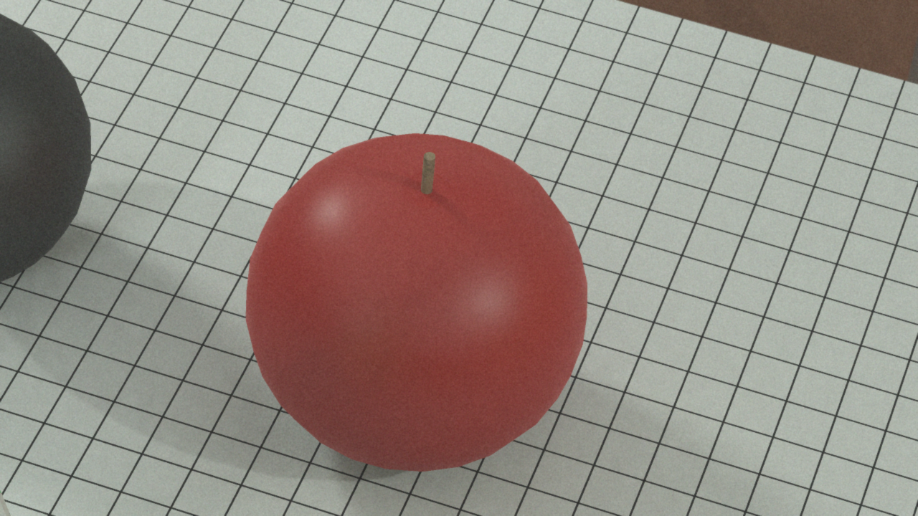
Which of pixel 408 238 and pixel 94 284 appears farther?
pixel 94 284

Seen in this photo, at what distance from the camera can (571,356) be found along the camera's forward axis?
69.8 centimetres

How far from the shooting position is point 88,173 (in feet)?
2.412

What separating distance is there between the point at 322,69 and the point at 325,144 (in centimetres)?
2.7

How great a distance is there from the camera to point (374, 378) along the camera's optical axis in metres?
0.676

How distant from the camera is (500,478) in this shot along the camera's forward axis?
721mm

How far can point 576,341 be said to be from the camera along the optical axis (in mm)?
697

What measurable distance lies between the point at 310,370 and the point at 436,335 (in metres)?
0.030

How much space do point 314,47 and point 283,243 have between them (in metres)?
0.138

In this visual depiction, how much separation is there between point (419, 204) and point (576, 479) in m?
0.082

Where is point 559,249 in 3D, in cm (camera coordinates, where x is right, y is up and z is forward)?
(2.2, 0.2, 69.2)

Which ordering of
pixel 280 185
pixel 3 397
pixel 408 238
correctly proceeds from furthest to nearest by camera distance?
pixel 280 185 > pixel 3 397 > pixel 408 238

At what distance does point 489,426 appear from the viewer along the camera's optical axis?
2.257 ft

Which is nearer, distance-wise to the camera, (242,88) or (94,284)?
(94,284)

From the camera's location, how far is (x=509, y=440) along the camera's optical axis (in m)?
0.699

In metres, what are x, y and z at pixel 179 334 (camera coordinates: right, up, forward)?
(-0.065, -0.018, 0.745)

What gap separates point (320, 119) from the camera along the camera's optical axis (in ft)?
2.619

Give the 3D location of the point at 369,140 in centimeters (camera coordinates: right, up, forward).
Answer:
(-2.0, 2.6, 70.6)

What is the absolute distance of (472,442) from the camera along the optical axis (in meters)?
0.690

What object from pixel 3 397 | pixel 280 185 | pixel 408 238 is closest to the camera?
pixel 408 238

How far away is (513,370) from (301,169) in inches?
4.90

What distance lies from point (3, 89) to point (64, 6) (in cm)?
11.5

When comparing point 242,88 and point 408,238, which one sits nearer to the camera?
point 408,238
